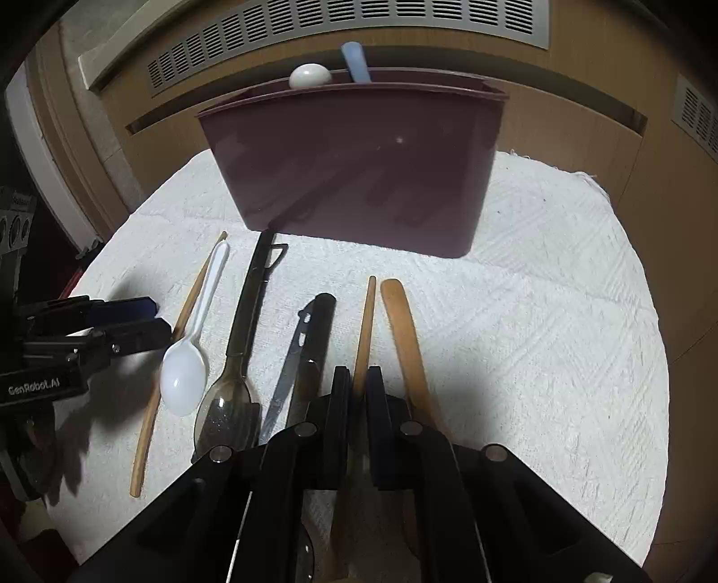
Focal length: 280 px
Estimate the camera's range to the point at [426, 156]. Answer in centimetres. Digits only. 11.8
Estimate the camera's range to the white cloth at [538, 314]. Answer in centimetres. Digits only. 13.7
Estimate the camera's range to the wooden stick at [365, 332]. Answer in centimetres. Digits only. 14.4
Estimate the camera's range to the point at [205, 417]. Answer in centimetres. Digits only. 11.5
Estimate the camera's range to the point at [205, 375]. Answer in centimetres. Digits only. 13.6
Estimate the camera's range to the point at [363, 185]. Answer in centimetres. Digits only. 14.5
